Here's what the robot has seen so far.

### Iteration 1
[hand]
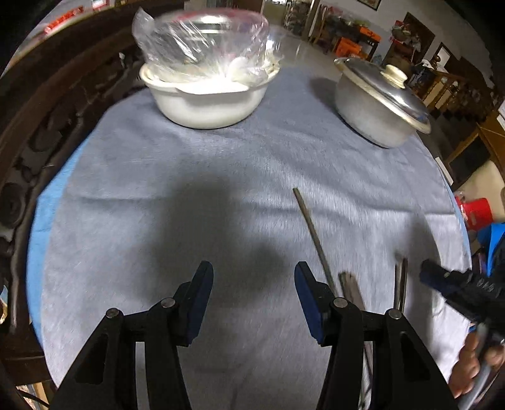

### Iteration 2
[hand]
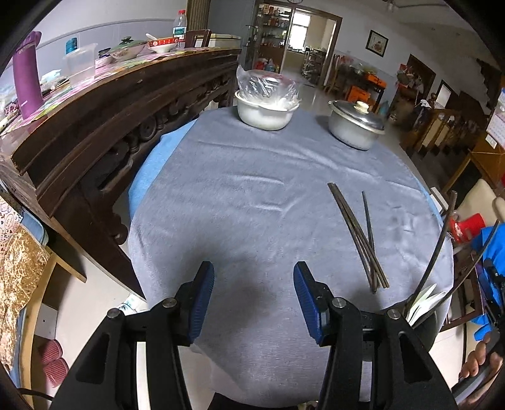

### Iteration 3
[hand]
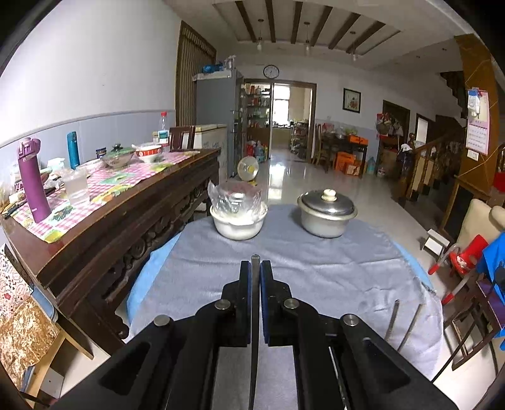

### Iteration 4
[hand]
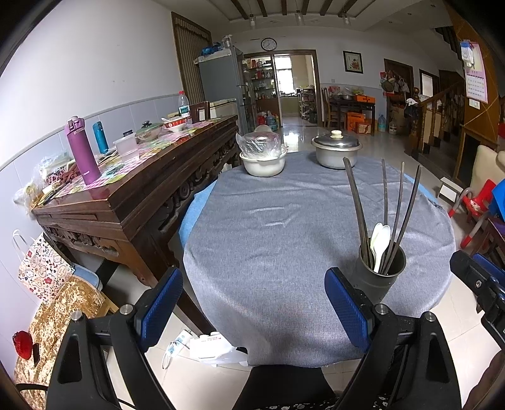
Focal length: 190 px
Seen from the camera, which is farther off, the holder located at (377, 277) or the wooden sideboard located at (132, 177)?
That would be the wooden sideboard.

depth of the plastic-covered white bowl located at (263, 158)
657 mm or so.

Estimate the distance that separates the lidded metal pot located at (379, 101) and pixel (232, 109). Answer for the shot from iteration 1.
Best guess: 216 mm.

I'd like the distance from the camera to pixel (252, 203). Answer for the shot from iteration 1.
That's 201 mm.

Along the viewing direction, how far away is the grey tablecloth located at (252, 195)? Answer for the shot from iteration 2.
Maybe 340 mm.

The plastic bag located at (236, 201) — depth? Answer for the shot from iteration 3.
The depth is 546 mm.

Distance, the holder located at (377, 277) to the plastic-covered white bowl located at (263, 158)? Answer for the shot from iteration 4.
543 mm

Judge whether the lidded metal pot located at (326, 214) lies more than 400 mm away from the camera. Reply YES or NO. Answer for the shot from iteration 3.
YES

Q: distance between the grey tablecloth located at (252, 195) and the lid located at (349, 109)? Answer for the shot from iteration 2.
Somewhere around 446 mm.

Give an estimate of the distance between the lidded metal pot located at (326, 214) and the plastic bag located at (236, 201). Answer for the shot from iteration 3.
I get 284 mm.

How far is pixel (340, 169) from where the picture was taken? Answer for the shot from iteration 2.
Pixel (340, 169) sits about 438 mm away.

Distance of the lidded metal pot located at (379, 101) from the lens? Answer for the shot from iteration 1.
Looks like 203 mm.

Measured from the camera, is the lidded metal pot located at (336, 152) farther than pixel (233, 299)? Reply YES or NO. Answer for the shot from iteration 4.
YES

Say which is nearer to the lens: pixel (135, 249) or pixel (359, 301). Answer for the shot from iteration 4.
Pixel (359, 301) is closer to the camera.

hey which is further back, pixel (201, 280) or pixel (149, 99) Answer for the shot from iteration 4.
That would be pixel (149, 99).

